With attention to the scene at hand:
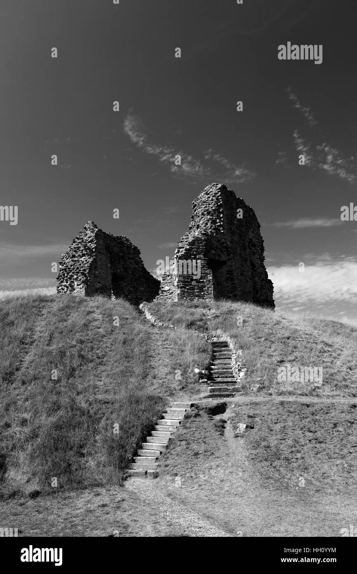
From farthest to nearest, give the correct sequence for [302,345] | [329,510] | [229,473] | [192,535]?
[302,345] > [229,473] > [329,510] > [192,535]

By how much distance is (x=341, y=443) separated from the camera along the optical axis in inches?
364

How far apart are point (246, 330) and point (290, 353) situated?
2.71 meters

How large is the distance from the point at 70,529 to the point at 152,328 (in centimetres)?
1229

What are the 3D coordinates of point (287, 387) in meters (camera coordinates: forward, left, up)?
(12.37, -4.01, -3.71)

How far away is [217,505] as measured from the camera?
6938mm

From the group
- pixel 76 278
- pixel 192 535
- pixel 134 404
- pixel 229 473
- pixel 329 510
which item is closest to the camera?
pixel 192 535

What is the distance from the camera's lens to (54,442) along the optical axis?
934 cm

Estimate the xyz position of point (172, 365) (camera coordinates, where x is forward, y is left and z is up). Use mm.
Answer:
(14250, 272, -3340)

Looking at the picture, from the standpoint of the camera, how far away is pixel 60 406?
10.8 meters

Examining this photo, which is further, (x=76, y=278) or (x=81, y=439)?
(x=76, y=278)

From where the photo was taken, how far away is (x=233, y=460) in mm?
8664

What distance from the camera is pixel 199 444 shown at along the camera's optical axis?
9.37 m

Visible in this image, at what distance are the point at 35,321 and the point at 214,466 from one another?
12.4 metres

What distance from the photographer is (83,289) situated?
23484 millimetres

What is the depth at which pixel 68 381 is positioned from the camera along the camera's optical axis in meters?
12.4

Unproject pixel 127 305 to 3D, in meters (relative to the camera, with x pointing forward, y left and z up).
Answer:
(20.59, 3.15, -1.13)

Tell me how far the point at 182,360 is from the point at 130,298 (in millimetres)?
14812

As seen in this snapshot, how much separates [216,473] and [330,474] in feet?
9.15

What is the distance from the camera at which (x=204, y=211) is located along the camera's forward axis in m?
25.0

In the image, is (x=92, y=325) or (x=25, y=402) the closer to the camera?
(x=25, y=402)

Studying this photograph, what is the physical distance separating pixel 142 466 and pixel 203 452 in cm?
164

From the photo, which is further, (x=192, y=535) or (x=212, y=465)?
(x=212, y=465)
